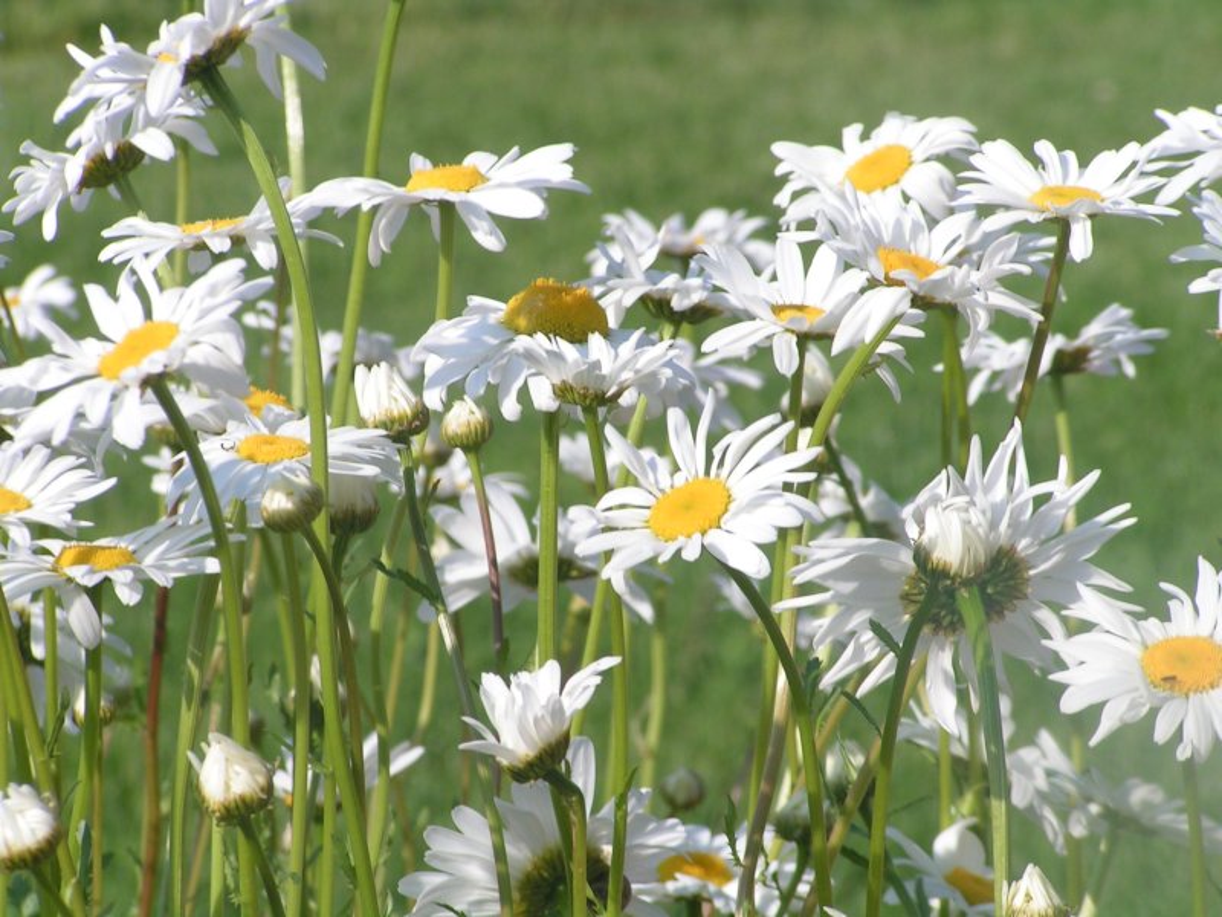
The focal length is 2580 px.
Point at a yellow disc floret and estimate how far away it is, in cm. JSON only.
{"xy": [556, 312], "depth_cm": 53.3}
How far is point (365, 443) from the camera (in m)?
0.526
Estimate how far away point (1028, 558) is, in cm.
48.1
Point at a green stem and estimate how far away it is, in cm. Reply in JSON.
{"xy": [547, 537], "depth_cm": 49.6}
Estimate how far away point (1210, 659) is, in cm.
49.2
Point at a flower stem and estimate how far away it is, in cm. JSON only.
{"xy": [1044, 321], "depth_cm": 53.8}
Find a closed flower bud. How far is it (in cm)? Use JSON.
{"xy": [232, 780], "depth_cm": 48.1}
